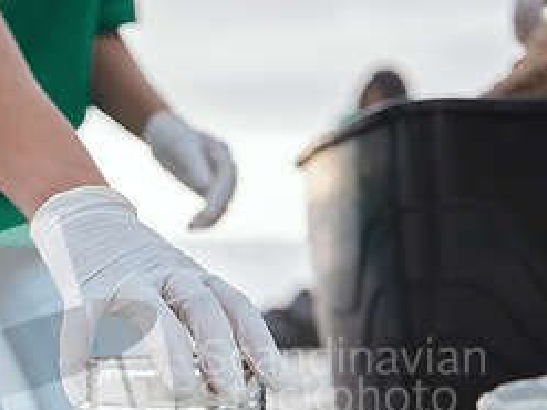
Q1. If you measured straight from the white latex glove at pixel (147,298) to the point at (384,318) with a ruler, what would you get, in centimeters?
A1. 35.0 cm

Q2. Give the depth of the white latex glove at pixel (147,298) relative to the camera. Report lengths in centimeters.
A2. 74.2 cm

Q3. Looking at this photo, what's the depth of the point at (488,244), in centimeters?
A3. 99.4 cm

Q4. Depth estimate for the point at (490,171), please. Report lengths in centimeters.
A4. 98.6 cm

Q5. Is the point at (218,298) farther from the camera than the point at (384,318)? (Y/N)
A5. N

